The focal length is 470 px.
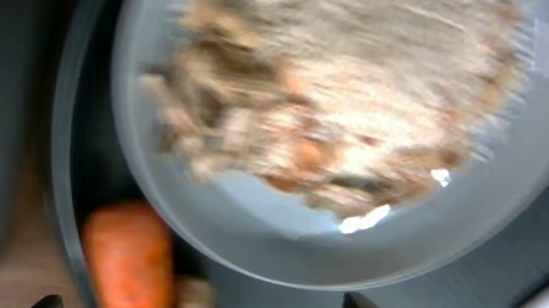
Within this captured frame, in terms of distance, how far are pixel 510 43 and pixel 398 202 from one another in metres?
0.08

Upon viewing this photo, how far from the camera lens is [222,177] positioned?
20.7cm

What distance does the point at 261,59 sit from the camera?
0.588ft

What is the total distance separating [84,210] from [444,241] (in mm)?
164

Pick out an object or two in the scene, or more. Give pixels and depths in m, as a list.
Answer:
- carrot [134,297]: 0.186 m

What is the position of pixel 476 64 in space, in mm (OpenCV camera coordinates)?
(81, -37, 204)

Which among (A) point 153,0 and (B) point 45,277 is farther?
(B) point 45,277

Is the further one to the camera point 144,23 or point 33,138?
point 33,138

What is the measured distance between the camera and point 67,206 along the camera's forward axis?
18.5 cm

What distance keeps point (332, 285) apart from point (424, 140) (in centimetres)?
7.7

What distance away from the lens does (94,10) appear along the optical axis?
161mm

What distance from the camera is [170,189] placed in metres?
0.19

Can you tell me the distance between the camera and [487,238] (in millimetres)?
253

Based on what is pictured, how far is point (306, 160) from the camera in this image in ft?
0.66

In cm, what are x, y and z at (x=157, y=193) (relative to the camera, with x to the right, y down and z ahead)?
(-4.8, 1.6, 18.8)

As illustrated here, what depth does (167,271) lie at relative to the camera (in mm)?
196

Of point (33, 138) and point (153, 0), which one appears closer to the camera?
point (153, 0)
